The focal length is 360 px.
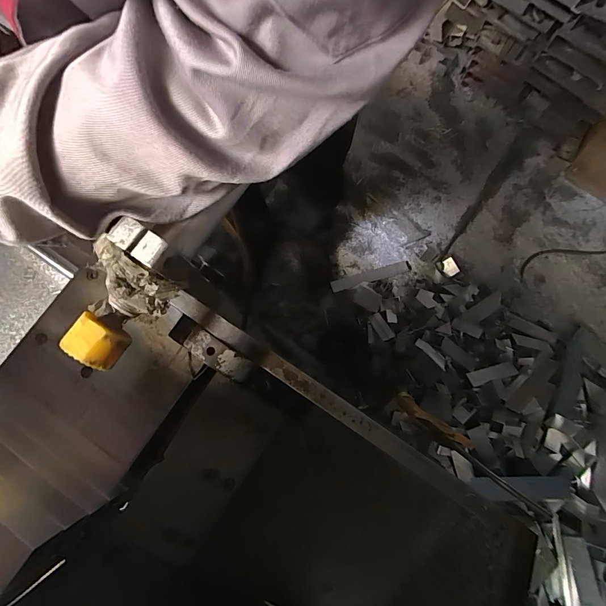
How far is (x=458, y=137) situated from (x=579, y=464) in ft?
3.483

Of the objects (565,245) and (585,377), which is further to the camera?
(565,245)

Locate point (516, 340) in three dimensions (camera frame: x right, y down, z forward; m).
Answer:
(0.605, 0.107, 1.015)

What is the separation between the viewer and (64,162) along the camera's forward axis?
19.9cm

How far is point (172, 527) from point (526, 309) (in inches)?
44.52

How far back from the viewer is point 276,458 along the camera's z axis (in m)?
0.350

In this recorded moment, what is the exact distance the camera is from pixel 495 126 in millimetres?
1277

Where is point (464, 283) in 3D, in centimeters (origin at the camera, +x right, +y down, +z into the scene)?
(51.7, -6.1, 114.4)

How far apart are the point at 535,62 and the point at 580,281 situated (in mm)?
666

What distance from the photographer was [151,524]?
1.023 ft

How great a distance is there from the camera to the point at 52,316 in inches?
13.47

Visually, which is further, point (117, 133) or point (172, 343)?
point (172, 343)

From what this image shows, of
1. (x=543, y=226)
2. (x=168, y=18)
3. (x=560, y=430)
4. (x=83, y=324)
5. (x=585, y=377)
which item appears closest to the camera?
(x=168, y=18)

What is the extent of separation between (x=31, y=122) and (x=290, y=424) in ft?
0.977

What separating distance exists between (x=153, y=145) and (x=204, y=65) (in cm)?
5.0

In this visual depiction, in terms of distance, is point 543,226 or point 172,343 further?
point 543,226

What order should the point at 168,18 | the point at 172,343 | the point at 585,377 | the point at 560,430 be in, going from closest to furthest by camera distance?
the point at 168,18
the point at 172,343
the point at 560,430
the point at 585,377

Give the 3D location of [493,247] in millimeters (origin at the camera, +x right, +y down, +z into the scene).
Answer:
(641, -188, 1204)

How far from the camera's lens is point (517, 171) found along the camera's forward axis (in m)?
1.223

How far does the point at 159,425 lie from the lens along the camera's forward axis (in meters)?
0.326

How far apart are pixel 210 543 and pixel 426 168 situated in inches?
49.24

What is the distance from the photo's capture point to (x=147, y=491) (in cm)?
31.2

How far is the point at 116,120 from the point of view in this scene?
18.3 centimetres
